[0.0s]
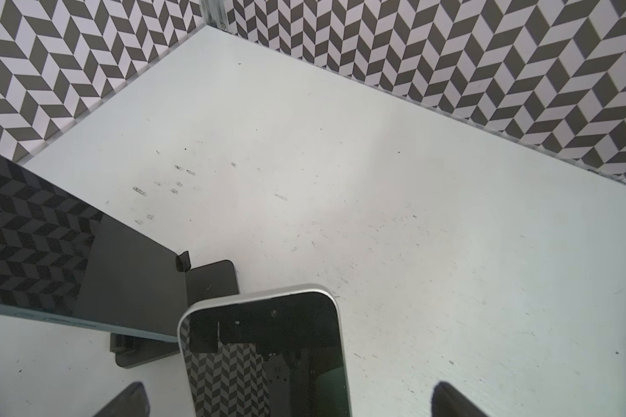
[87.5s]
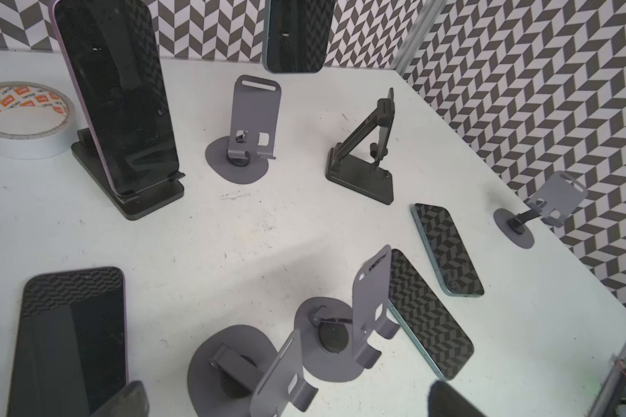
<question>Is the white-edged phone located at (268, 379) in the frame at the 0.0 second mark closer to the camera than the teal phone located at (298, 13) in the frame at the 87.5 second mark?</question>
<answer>yes</answer>
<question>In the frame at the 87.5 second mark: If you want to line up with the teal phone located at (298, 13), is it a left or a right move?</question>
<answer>right</answer>
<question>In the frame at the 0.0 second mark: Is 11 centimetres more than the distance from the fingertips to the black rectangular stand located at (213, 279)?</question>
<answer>no</answer>
